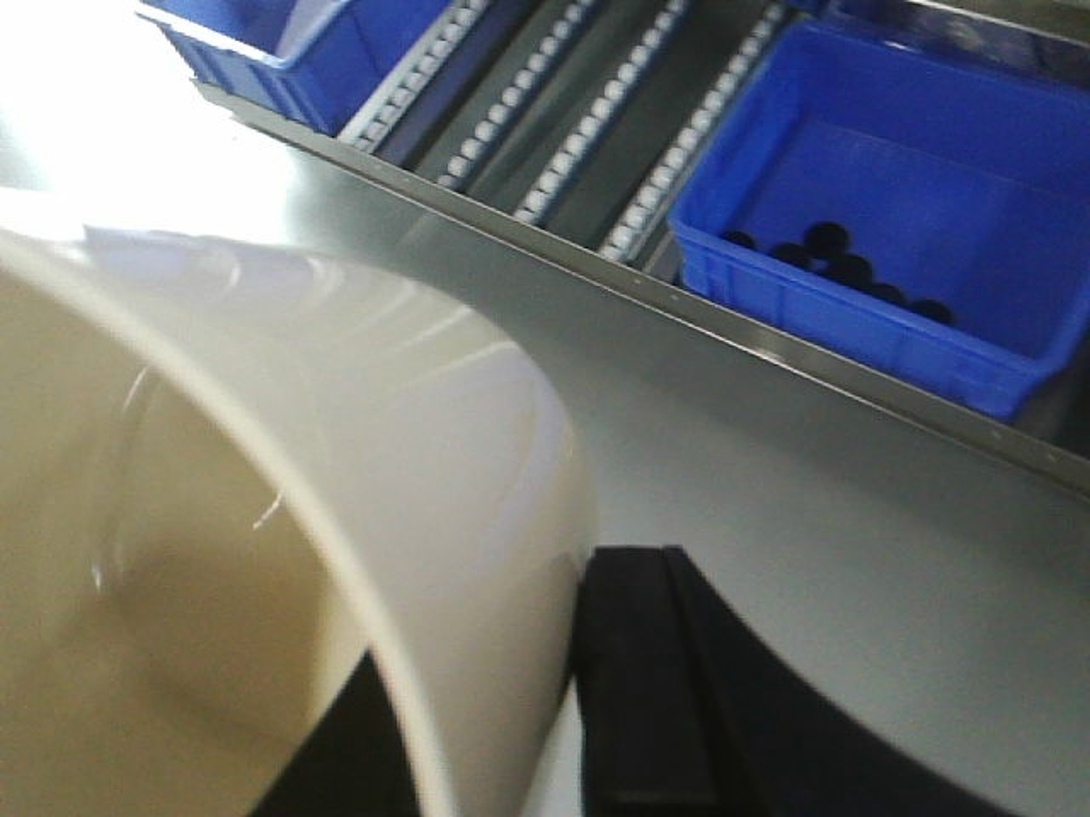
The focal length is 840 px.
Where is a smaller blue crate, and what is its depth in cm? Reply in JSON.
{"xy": [951, 165], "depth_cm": 113.8}
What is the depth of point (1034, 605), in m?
1.018
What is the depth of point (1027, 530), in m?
1.050
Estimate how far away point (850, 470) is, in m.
1.118
